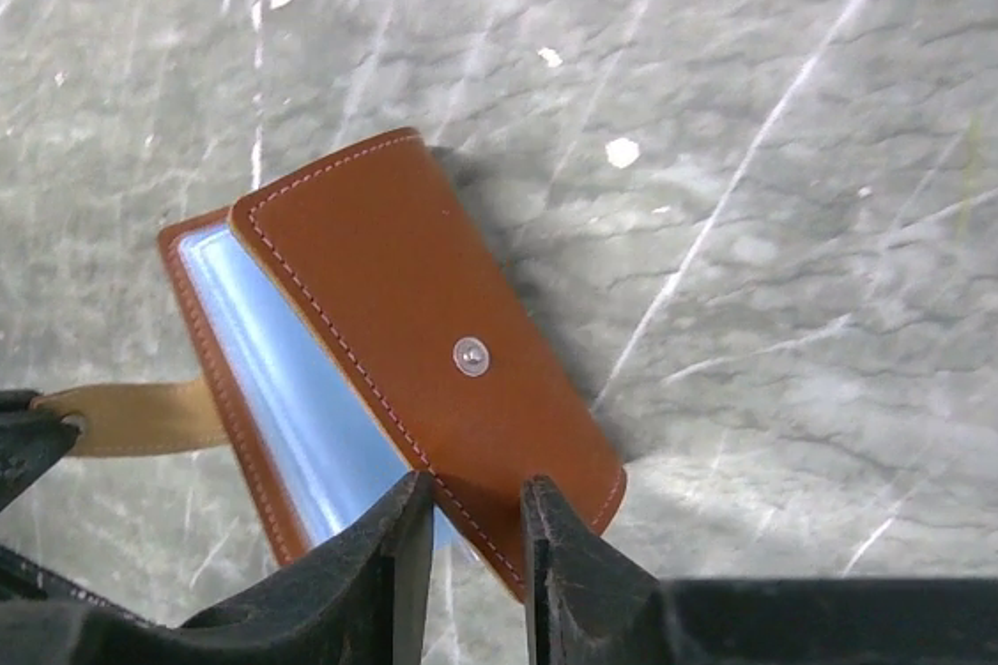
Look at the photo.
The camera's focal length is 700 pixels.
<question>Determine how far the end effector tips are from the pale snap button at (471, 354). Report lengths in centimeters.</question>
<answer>around 2.9 cm</answer>
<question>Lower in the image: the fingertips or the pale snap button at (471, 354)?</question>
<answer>the fingertips</answer>
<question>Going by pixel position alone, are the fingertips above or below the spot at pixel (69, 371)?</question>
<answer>below</answer>
